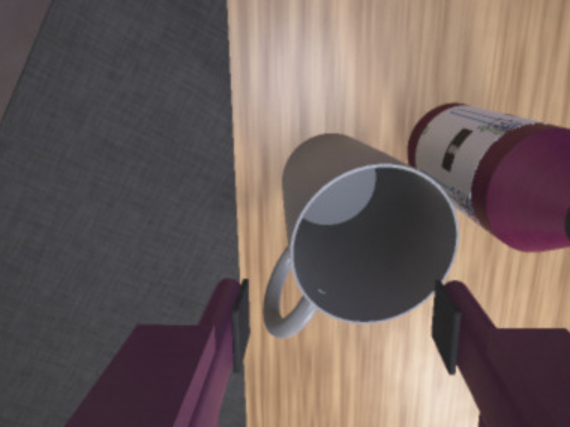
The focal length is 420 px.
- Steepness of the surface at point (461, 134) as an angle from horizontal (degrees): 90
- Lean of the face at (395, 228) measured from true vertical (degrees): 4
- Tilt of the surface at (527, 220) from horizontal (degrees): 57
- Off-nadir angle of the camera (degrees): 22
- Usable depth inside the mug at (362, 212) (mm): 100
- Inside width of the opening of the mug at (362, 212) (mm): 74
